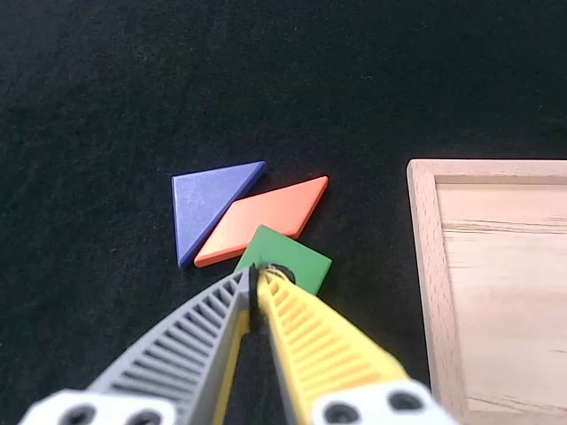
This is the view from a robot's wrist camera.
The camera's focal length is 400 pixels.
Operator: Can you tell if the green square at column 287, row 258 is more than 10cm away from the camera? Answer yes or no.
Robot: Yes
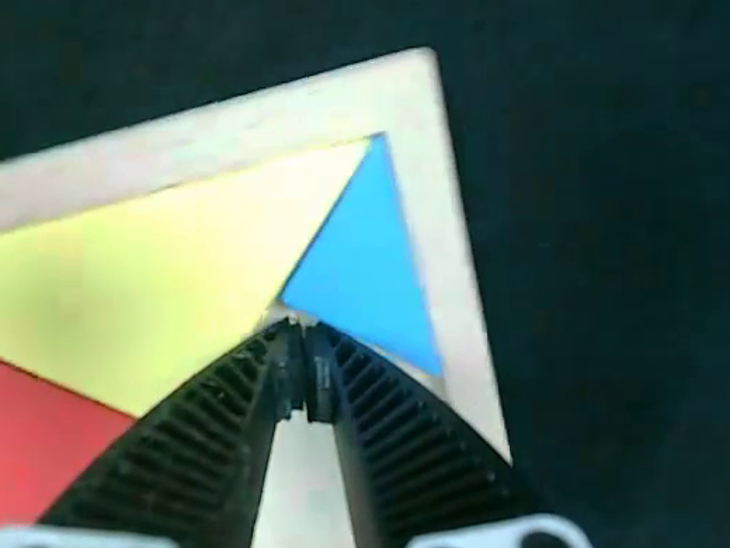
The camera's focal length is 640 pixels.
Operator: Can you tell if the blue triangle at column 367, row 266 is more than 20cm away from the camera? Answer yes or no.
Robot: No
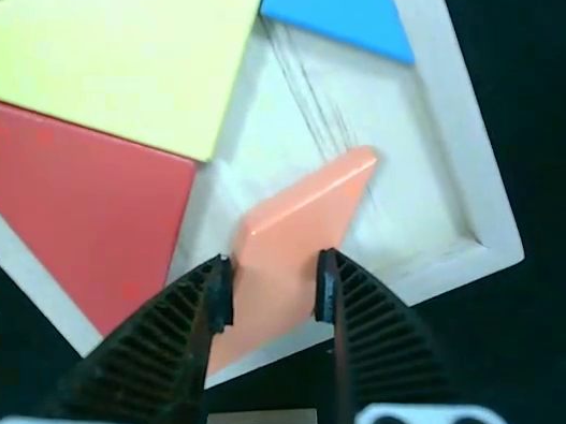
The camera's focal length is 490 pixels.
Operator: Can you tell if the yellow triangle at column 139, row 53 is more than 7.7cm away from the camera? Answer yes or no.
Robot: Yes
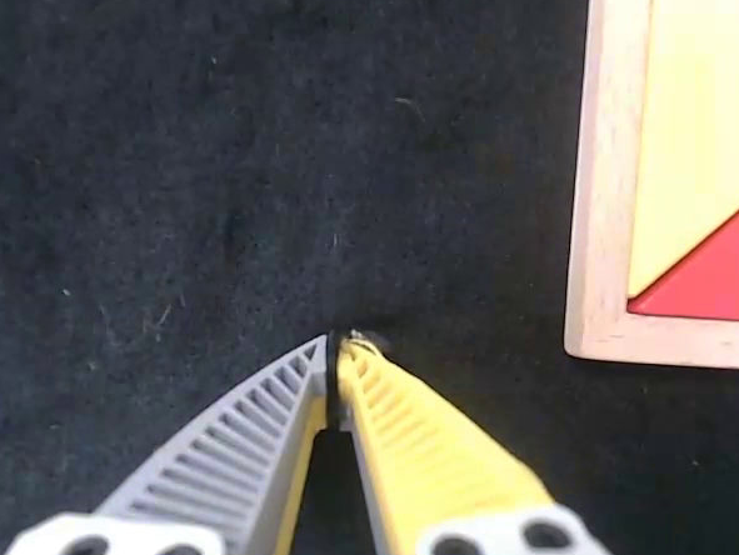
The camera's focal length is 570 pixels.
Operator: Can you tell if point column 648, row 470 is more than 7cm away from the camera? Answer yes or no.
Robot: Yes
